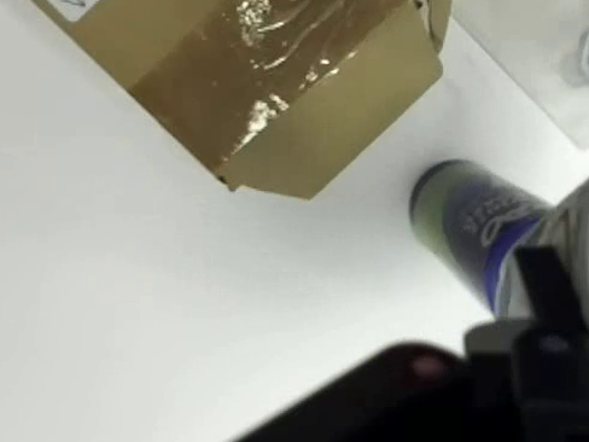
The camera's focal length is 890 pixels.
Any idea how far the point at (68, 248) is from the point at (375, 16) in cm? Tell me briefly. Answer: 19.0 cm
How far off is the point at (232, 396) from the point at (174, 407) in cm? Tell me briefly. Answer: roughly 3.0 cm
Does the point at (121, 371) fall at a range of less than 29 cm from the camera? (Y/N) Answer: N
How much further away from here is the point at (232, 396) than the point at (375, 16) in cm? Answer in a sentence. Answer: That's about 10.1 cm.
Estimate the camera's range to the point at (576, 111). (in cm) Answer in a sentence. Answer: Its depth is about 45.3 cm.
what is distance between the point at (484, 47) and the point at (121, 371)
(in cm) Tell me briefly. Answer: ~24.8 cm
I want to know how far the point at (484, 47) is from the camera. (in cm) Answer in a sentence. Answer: I'd say 44.2 cm.
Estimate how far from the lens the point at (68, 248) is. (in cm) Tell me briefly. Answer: 44.7 cm.
